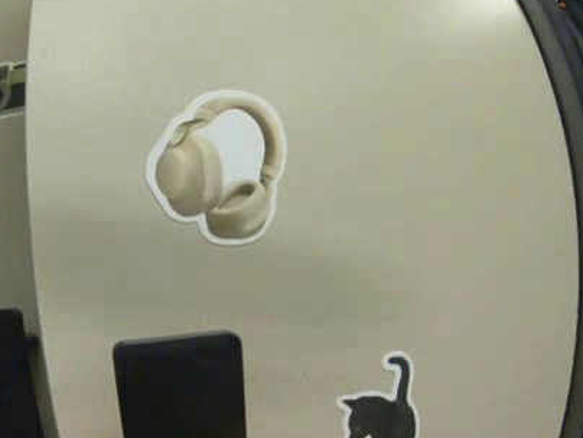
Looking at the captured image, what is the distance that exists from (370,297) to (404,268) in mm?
16

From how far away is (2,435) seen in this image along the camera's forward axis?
0.359ft

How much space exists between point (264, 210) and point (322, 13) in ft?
0.270

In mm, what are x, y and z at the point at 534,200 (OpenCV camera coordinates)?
(98, -14, 168)

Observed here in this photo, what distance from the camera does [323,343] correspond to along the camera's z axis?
13.5 cm

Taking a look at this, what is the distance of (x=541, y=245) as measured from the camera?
0.168 metres

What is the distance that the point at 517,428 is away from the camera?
0.538 ft

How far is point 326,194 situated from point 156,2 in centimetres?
8.8

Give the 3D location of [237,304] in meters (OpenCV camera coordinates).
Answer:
(-0.015, 0.027, 0.128)

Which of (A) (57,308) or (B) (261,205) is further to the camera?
(B) (261,205)

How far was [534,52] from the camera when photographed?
176 millimetres

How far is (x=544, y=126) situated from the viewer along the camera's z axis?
0.173 metres

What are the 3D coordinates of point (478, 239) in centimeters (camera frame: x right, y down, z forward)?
(6.7, 0.5, 15.7)

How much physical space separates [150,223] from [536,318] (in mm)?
152

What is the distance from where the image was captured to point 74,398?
0.105 m

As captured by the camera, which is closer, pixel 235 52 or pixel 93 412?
pixel 93 412

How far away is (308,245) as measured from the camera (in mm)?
137

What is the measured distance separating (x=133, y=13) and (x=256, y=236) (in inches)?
3.50

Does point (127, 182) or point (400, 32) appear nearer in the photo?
point (127, 182)

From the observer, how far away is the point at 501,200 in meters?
0.162

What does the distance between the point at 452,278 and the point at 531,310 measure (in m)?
0.047
